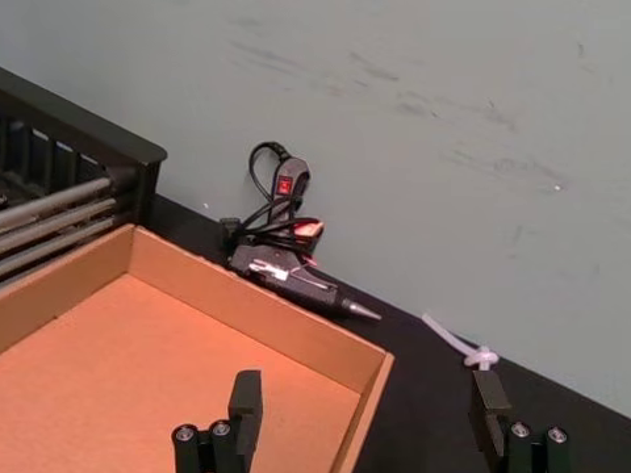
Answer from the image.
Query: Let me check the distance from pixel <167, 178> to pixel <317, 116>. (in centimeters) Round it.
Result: Approximately 17 cm.
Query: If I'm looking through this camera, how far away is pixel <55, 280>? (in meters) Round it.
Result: Approximately 0.31 m.
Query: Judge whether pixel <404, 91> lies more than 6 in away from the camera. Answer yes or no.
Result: Yes.
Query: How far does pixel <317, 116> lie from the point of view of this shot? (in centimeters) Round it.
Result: Approximately 41 cm.
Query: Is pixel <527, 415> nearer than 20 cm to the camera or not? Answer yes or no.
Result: No.
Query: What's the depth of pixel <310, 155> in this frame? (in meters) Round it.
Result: Approximately 0.42 m.
